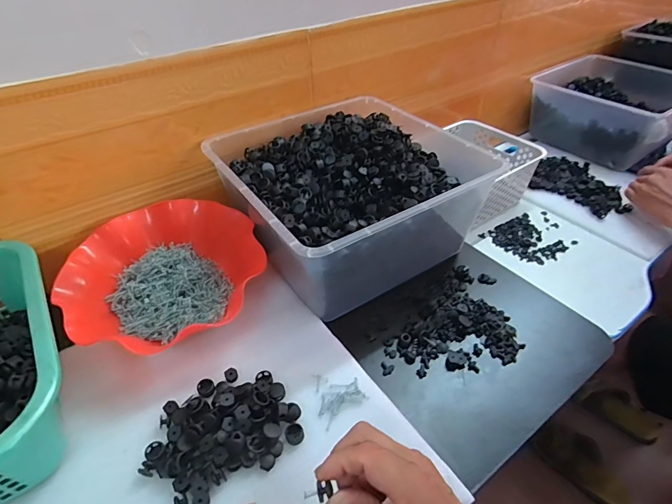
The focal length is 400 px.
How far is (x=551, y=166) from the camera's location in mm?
952

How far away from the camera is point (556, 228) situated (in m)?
0.802

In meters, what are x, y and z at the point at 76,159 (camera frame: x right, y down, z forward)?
(-0.316, -0.113, 0.490)

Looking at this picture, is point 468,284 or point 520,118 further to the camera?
point 520,118

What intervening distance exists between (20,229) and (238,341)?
0.304m

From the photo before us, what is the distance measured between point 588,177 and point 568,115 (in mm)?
185

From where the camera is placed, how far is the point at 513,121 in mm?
1120

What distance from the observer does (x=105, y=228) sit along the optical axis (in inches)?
20.63

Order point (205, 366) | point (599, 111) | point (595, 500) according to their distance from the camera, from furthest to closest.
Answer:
point (595, 500) → point (599, 111) → point (205, 366)

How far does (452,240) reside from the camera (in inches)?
21.35

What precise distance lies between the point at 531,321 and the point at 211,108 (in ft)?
1.636

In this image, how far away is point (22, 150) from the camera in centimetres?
45.3

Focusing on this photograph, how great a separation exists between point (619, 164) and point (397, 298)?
2.693ft

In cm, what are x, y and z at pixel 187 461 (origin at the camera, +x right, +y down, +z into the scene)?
(-13.0, 18.4, 35.3)

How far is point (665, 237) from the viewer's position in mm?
757

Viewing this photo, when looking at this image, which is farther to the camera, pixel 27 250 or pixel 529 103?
pixel 529 103

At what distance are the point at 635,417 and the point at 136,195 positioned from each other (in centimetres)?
146.6

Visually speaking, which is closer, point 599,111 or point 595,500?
point 599,111

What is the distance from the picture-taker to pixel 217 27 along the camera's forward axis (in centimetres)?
101.2

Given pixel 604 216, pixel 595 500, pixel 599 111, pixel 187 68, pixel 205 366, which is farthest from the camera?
pixel 595 500

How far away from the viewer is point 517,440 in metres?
0.391

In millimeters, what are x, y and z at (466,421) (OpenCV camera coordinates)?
(130, 168, 400)

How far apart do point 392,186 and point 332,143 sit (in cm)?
11.8
